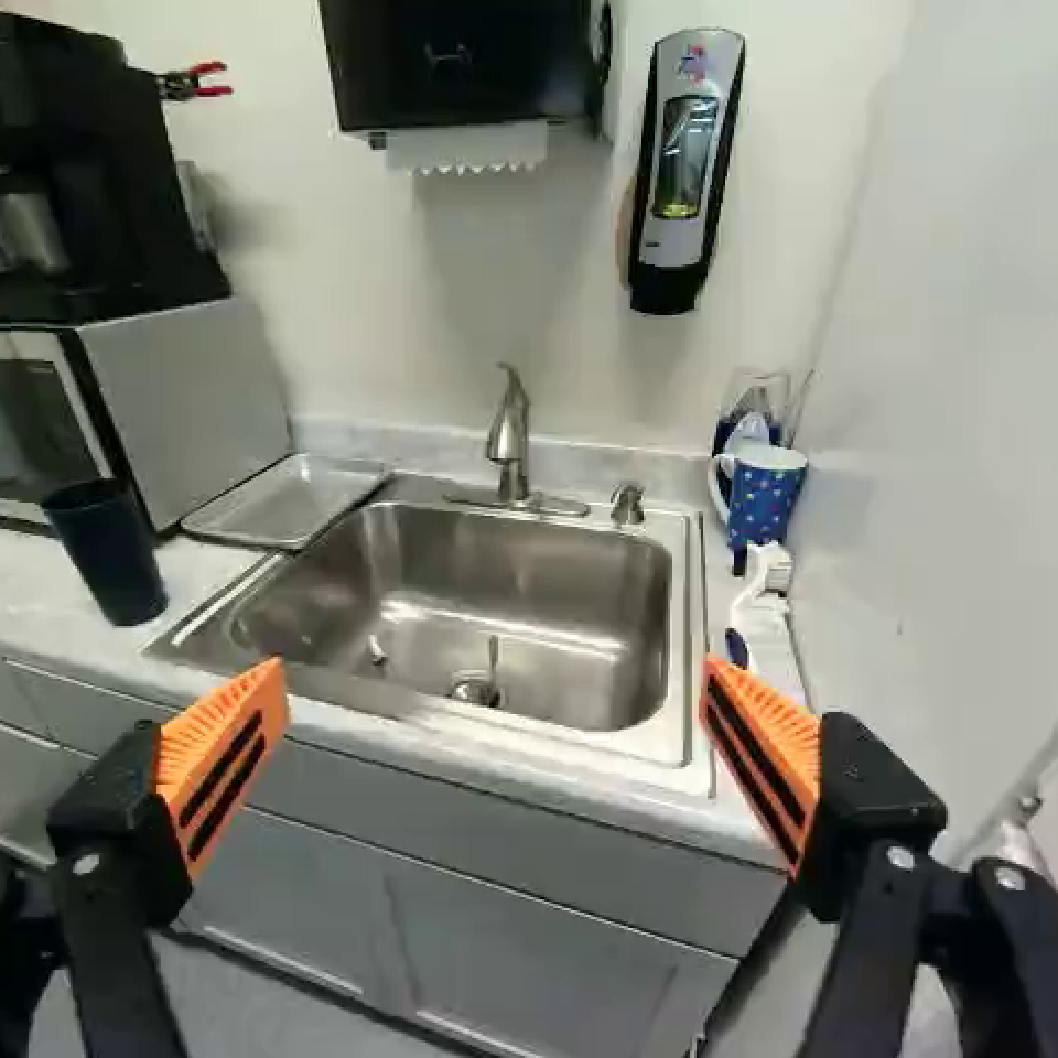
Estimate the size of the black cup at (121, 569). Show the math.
True size ≈ 17.5 cm
Edge pixels: (78, 483), (146, 619)
Apparent size = √((146 - 78)² + (619 - 483)²) = 152 px
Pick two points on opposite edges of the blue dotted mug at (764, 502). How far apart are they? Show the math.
True size ≈ 13.1 cm
Edge pixels: (751, 443), (772, 538)
Apparent size = √((772 - 751)² + (538 - 443)²) = 97 px
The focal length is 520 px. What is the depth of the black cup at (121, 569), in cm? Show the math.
Distance from the camera = focal length × true size / apparent size = 520 × 17.5 / 152 = 59.9 cm
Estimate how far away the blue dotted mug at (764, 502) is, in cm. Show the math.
Distance from the camera = focal length × true size / apparent size = 520 × 13.1 / 97 = 70.2 cm
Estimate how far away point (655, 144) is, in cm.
60.3
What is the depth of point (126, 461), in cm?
70.2
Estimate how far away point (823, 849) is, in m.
0.114
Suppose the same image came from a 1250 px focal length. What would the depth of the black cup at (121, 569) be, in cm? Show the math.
Distance from the camera = focal length × true size / apparent size = 1250 × 17.5 / 152 = 143.9 cm
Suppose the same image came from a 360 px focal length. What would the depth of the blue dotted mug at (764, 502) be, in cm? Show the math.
Distance from the camera = focal length × true size / apparent size = 360 × 13.1 / 97 = 48.6 cm
